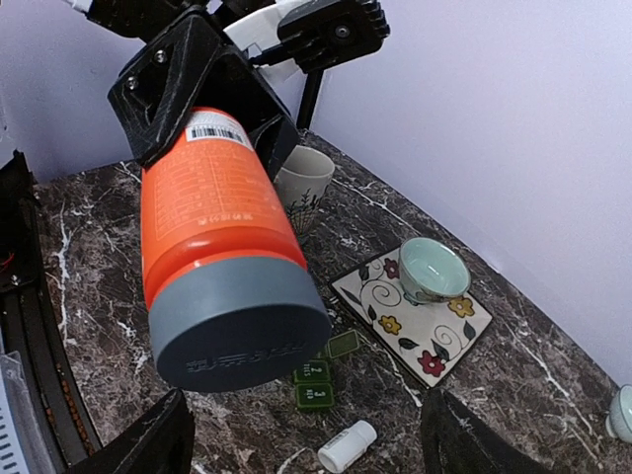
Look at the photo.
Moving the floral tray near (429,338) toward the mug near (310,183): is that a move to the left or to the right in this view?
left
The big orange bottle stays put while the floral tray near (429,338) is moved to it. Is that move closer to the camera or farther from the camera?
closer
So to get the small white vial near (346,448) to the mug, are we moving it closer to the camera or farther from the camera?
farther
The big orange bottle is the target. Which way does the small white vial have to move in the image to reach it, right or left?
left
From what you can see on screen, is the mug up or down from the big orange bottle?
up
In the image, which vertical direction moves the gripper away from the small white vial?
up
